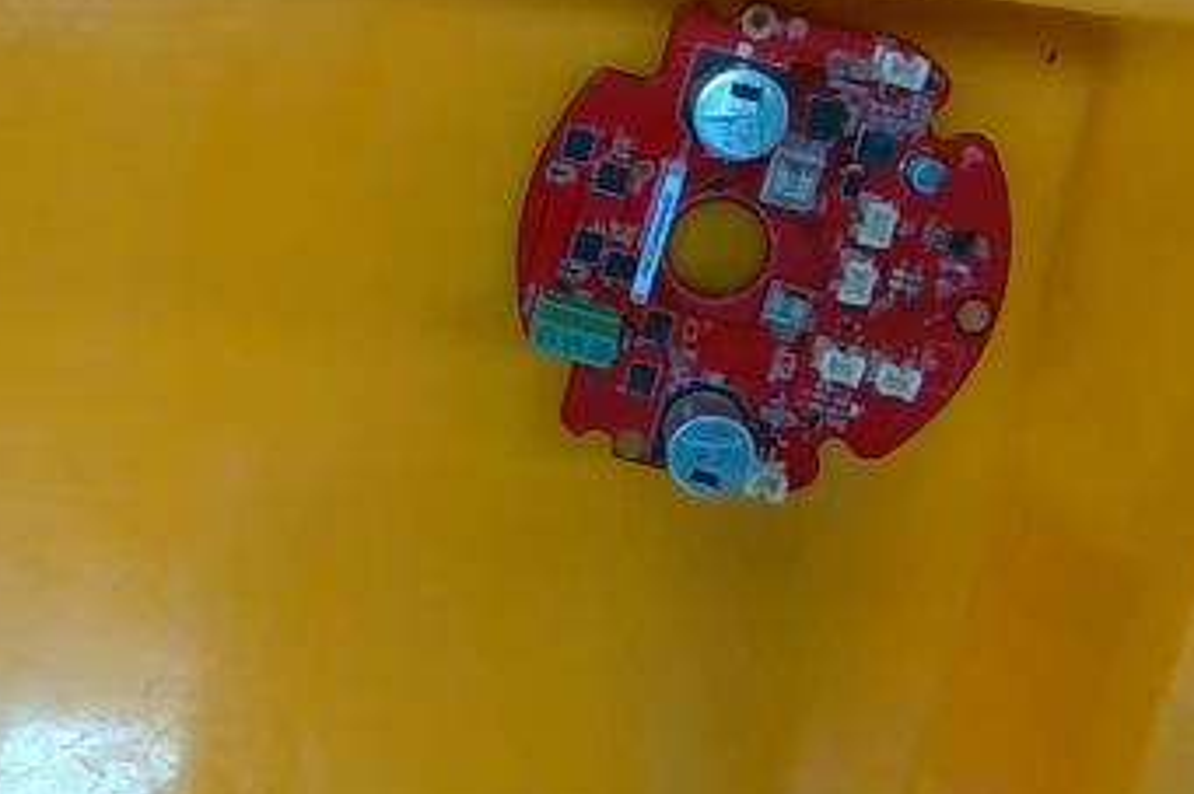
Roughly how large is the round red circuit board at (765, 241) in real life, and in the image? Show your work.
Physical size ~ 8.9 cm
Edge pixels: (701, 493), (822, 22)
Size in pixels = sqrt((822 - 701)**2 + (493 - 22)**2) = 486 px
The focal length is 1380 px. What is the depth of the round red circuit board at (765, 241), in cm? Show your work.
Depth = focal length * physical size / size in pixels = 1380 * 8.9 / 486 = 25.3 cm
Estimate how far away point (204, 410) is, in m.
0.269
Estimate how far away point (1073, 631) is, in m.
0.259
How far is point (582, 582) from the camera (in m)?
0.287
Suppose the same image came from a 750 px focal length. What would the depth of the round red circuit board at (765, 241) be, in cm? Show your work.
Depth = focal length * physical size / size in pixels = 750 * 8.9 / 486 = 13.7 cm
